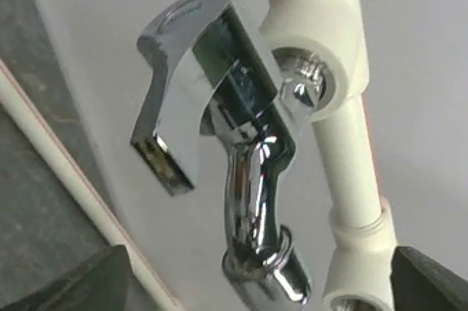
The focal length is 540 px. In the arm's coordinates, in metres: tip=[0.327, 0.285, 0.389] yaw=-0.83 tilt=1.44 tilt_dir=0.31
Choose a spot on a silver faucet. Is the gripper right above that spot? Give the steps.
Silver faucet: at (219, 86)
Spot straight below the gripper: (257, 252)
Error right in the picture ≈ -0.030 m
Error up in the picture ≈ 0.037 m
Picture right, in the arm's axes = (cos(yaw), sin(yaw)) = (cos(-0.83), sin(-0.83)) = (0.675, -0.738)
Picture up, in the arm's axes = (-sin(yaw), cos(yaw)) = (0.738, 0.675)
Move = error right · picture right + error up · picture up = -0.030 · (0.675, -0.738) + 0.037 · (0.738, 0.675) = (0.007, 0.047) m
Goal = tip + move = (0.327, 0.285) + (0.007, 0.047) = (0.334, 0.332) m
Length of the move = √(0.007² + 0.047²) = 0.048 m
Lined up (within 0.02 m)? 0.048 ≥ 0.02, so no
